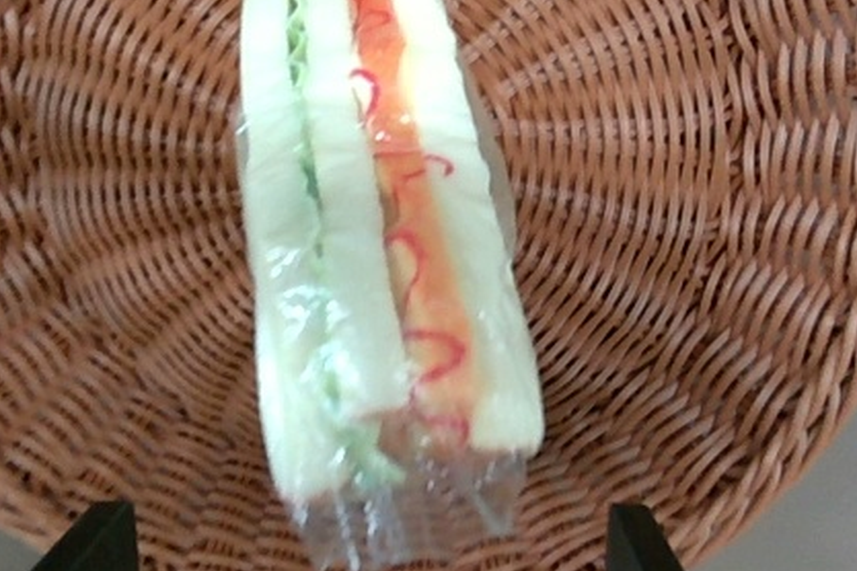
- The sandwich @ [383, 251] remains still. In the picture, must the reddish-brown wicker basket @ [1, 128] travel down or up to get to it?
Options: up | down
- down
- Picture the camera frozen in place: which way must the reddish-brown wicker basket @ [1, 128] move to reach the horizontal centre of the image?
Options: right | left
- right
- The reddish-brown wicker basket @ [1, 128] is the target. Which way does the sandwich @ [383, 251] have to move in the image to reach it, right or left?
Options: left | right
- left
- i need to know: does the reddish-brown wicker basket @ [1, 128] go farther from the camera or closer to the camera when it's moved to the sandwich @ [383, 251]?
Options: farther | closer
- closer
